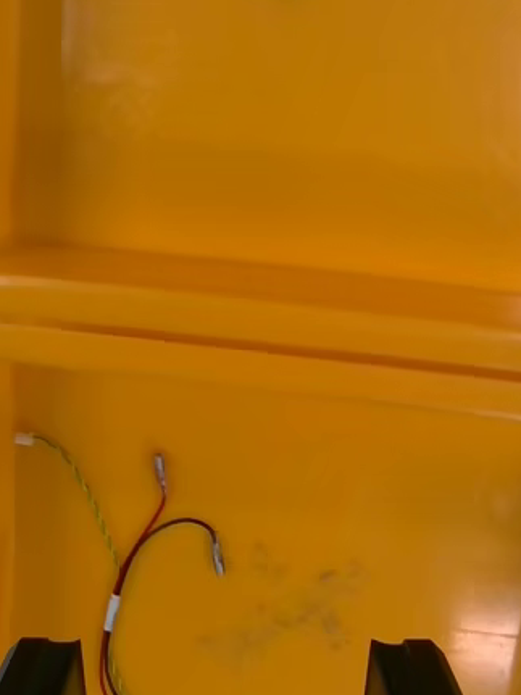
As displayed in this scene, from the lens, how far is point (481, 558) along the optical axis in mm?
322

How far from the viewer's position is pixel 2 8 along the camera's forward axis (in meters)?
0.248

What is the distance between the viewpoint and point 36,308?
0.222 m

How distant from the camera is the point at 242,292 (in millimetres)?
234

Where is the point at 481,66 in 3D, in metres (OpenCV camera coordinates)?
(0.090, -0.114, 0.263)

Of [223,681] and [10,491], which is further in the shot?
[223,681]

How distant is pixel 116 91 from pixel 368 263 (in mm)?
130

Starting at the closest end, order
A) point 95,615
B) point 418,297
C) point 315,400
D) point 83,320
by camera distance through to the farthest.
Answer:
1. point 83,320
2. point 418,297
3. point 315,400
4. point 95,615

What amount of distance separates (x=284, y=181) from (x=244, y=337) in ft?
0.279

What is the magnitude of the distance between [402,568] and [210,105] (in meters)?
0.239

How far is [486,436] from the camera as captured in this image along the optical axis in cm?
30.6

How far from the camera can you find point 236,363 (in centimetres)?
22.9

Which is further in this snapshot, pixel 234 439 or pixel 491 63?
pixel 234 439

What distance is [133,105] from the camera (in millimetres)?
266

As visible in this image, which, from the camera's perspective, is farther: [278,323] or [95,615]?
[95,615]

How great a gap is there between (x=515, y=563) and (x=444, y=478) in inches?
2.40

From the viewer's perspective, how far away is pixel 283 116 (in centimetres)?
26.7

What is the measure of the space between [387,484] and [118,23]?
0.783 feet

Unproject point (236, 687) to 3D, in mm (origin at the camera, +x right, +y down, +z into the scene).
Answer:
(-13, 183, 340)

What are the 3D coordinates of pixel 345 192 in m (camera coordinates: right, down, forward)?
(0.036, -0.066, 0.276)

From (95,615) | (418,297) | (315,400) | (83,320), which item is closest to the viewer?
(83,320)

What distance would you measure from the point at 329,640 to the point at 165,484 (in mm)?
123

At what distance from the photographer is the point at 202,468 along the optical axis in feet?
1.008
